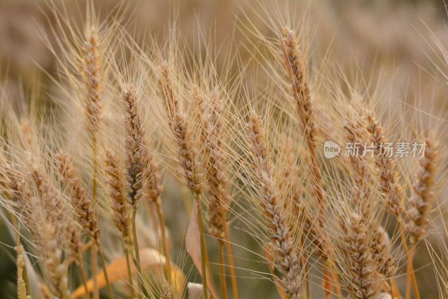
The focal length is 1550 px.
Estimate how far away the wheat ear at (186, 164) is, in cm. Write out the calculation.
Edges: (160, 66), (207, 293)
Actual size ~ 14.9 cm
Size in the image = sqrt((207 - 160)**2 + (293 - 66)**2) = 232 px
Depth = focal length * actual size / size in the image = 1550 * 14.9 / 232 = 99.5 cm
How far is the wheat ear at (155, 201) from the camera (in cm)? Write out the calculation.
Edges: (152, 155), (166, 279)
Actual size ~ 8.4 cm
Size in the image = sqrt((166 - 152)**2 + (279 - 155)**2) = 125 px
Depth = focal length * actual size / size in the image = 1550 * 8.4 / 125 = 104.2 cm
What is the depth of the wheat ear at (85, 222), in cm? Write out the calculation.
Edges: (57, 154), (113, 296)
Actual size ~ 9.9 cm
Size in the image = sqrt((113 - 57)**2 + (296 - 154)**2) = 153 px
Depth = focal length * actual size / size in the image = 1550 * 9.9 / 153 = 100.3 cm
